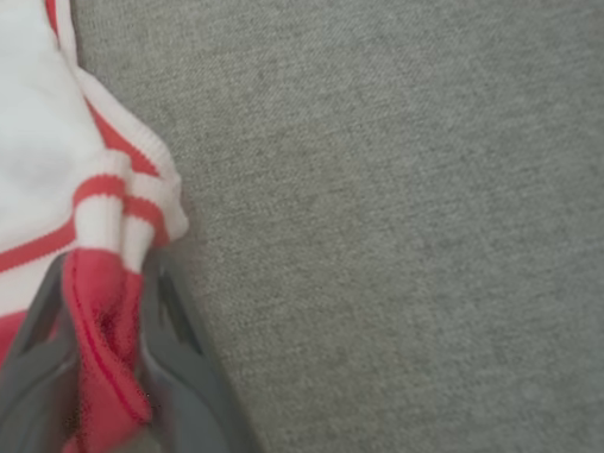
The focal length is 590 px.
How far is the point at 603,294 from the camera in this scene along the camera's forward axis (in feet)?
0.39

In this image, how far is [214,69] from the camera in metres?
0.15

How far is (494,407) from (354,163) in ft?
0.18

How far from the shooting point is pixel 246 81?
147 mm

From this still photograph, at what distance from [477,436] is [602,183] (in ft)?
0.18

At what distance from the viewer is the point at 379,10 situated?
0.516 ft

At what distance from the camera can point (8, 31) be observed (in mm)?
147

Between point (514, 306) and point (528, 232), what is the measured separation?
0.01 m

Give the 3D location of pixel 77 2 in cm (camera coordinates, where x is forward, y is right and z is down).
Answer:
(16.9, -6.6, -6.8)

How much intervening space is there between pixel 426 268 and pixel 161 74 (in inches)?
3.17

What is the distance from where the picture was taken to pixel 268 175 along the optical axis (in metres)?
0.13

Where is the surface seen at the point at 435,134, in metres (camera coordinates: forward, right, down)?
(0.137, 0.027, -0.019)

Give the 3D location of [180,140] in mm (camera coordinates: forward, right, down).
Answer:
(138, -28, -21)

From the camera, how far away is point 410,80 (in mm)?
145

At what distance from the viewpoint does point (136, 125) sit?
12.7 cm

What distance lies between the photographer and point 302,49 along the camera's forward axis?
0.498 feet

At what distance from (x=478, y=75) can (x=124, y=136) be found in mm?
78

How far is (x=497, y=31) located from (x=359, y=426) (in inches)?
3.79
